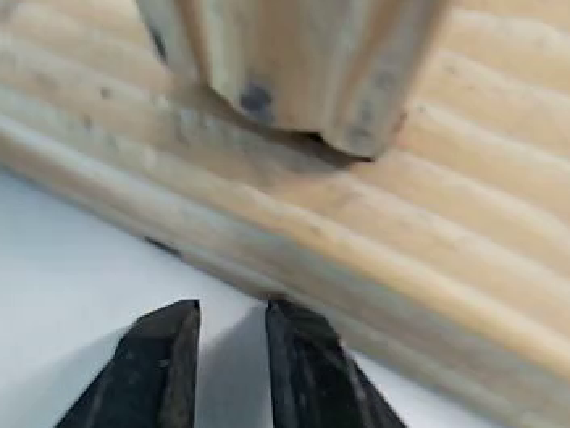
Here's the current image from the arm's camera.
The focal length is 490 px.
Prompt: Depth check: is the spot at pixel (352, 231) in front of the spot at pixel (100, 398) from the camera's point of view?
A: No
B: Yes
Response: A

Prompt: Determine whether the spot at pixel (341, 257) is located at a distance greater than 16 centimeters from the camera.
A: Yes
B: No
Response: B

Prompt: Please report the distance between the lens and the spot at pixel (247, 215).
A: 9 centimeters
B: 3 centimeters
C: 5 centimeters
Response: A

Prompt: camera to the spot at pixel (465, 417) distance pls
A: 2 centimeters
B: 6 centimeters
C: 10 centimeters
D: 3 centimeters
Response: C

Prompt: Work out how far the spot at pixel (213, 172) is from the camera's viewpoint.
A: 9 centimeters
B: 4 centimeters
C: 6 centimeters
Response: A

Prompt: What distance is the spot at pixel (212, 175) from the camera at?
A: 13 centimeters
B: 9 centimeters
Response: B

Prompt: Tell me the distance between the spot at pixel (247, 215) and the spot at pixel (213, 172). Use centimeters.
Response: 1 centimeter

